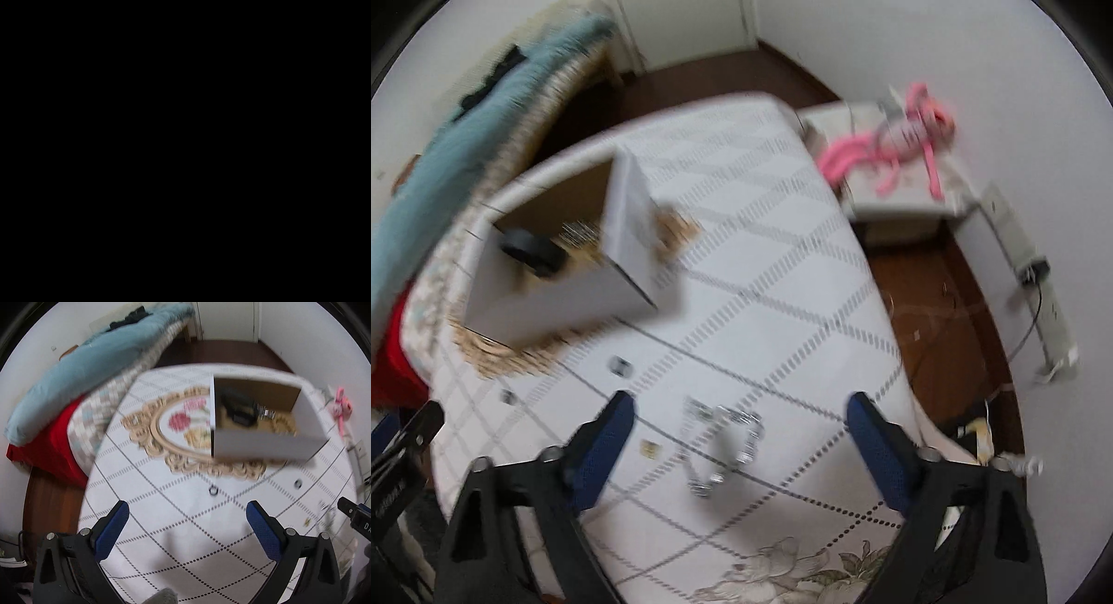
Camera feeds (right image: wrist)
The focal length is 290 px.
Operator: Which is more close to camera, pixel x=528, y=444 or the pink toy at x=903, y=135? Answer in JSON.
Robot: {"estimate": "pixel x=528, y=444"}
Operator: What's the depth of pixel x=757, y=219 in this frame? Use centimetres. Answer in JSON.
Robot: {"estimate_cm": 23.4}
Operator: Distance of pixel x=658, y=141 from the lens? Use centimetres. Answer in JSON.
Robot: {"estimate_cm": 30.3}
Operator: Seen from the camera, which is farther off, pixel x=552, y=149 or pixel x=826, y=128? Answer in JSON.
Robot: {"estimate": "pixel x=552, y=149"}
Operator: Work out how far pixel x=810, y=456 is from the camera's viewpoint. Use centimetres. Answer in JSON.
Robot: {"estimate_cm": 16.4}
